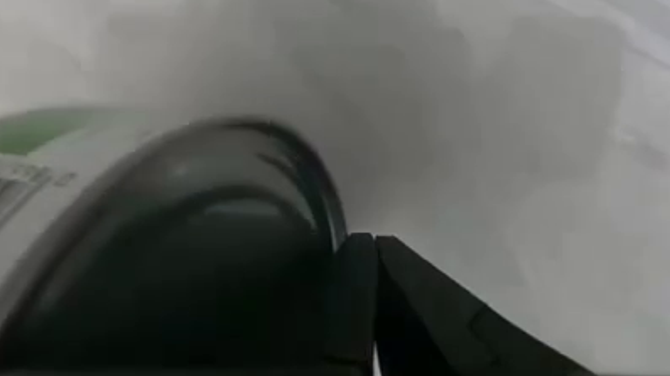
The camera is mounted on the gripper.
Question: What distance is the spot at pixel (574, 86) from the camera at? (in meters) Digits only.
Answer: 0.107

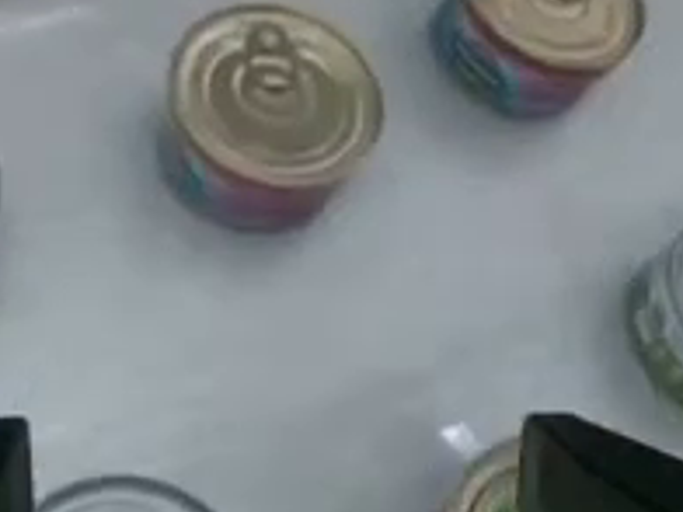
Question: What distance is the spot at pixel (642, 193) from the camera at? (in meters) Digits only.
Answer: 0.547

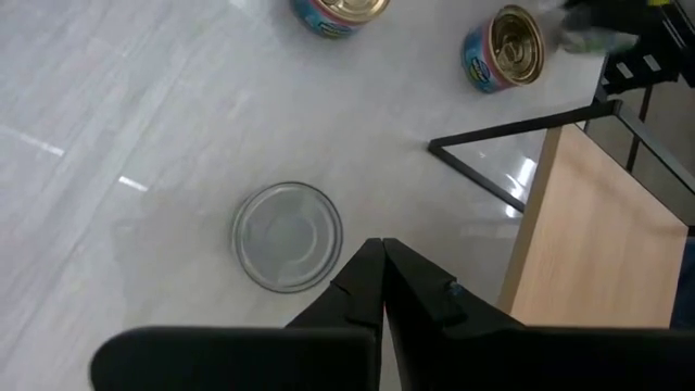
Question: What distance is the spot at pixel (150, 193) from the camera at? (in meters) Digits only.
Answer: 0.257

